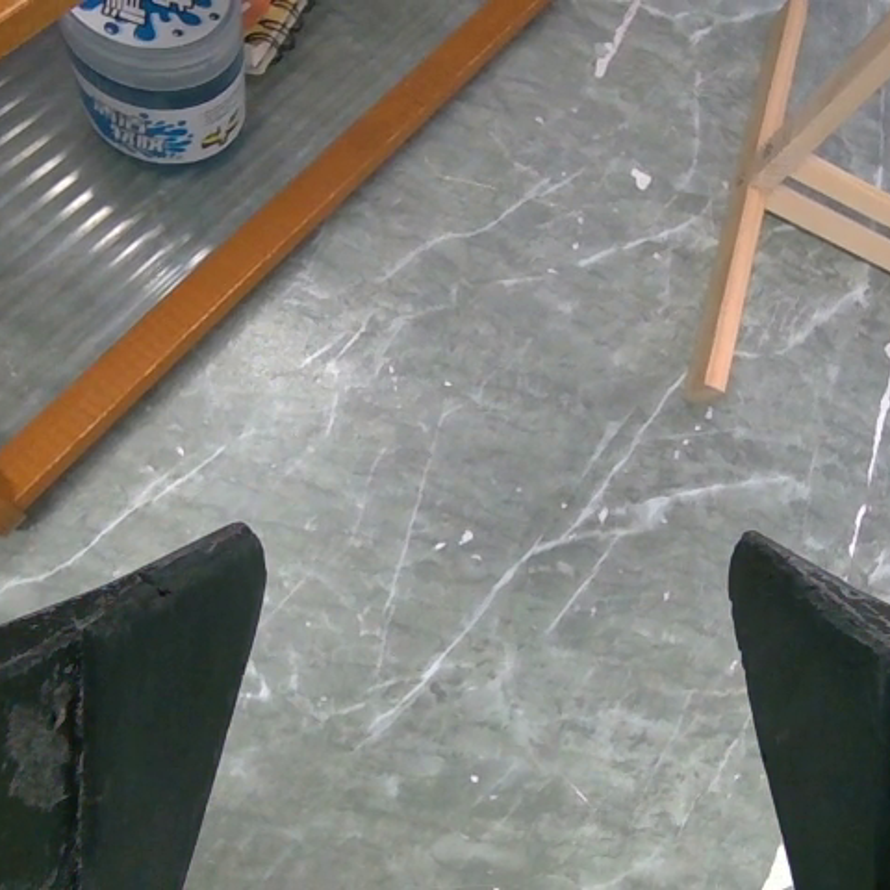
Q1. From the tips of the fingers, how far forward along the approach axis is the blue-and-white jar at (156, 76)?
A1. 206mm

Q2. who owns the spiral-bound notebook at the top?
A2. Can't tell from the photo.

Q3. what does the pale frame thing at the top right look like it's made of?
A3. It looks like it's made of light, unfinished wood.

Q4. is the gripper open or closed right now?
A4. The gripper is open, with a wide gap between its two dark jaws.

